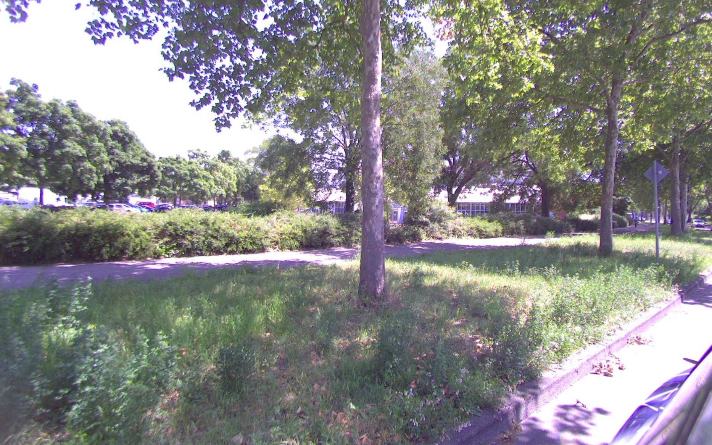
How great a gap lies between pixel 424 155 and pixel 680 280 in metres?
10.7

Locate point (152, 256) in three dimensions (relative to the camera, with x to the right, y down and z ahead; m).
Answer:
(-5.65, 0.90, 10.42)

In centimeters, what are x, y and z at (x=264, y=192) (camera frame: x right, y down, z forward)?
(-1117, -357, 4594)

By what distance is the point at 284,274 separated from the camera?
772 cm

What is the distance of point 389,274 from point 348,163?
13237 millimetres

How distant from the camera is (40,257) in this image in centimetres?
903

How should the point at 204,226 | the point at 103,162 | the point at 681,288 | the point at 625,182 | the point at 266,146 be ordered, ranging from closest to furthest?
the point at 681,288 < the point at 204,226 < the point at 266,146 < the point at 103,162 < the point at 625,182

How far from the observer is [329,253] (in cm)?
1259

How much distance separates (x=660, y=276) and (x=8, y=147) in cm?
3208

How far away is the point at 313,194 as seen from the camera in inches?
777

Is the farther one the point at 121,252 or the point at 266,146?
the point at 266,146

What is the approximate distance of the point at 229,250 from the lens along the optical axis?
38.9 feet

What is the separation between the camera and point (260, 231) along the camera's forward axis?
41.8 feet

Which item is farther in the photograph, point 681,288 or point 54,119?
point 54,119

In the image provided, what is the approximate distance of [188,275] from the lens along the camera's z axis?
7.22m

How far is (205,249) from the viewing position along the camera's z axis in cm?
1117

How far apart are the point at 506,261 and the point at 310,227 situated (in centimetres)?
680

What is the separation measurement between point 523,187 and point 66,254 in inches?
1528

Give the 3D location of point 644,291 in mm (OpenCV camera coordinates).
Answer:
(4797, 1099, 6407)

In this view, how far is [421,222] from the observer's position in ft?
66.6

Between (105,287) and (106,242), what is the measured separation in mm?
4702

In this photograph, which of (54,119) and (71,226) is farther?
(54,119)

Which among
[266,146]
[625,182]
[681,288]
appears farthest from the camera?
[625,182]
